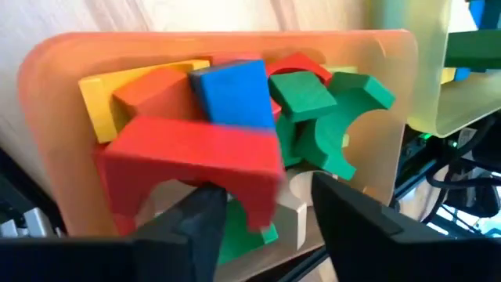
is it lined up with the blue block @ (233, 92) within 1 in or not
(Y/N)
N

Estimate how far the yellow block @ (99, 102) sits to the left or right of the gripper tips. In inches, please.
Left 2.8 in

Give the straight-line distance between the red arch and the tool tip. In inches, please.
~1.6 in

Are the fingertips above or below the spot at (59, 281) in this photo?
Above

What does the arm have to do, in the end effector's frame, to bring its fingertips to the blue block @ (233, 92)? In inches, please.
Left 0.7 in, up 1.5 in and forward 0.3 in

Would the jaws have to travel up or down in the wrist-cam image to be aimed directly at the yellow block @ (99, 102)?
Up

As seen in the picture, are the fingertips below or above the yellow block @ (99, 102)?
Below

